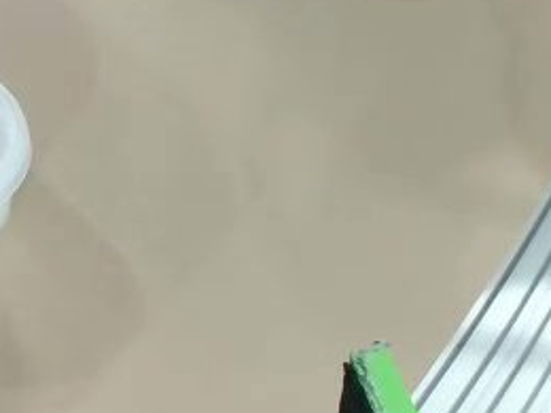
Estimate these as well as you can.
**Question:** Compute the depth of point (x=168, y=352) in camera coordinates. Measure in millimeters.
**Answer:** 478 mm

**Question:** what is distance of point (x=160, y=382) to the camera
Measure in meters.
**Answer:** 0.470 m

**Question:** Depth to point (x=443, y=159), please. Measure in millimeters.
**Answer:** 584 mm

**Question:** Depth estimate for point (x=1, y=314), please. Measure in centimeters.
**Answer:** 46.1 cm

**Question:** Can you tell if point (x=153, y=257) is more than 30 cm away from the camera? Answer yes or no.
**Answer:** yes

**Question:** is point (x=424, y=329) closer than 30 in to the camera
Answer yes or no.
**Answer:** yes

